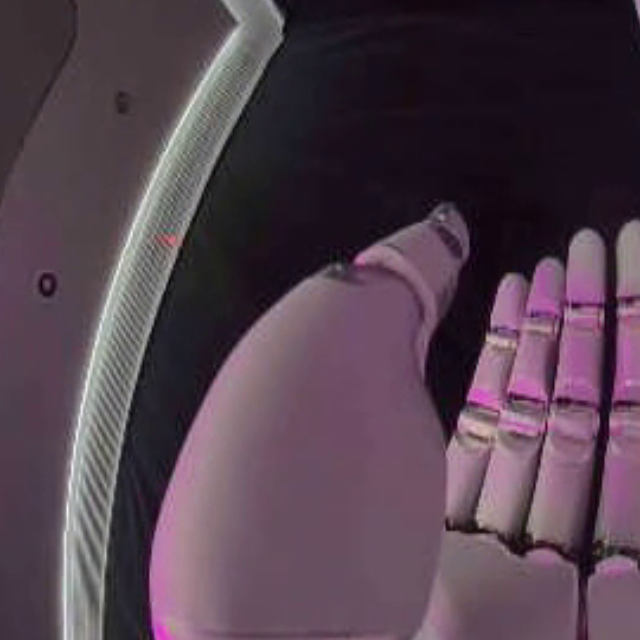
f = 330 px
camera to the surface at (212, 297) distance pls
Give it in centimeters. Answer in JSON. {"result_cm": 112}
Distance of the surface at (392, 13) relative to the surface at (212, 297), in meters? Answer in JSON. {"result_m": 1.05}
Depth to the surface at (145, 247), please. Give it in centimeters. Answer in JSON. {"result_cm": 140}
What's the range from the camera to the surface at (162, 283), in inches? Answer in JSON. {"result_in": 57}
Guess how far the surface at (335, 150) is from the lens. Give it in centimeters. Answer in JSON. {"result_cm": 92}
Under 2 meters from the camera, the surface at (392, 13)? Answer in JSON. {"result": true}
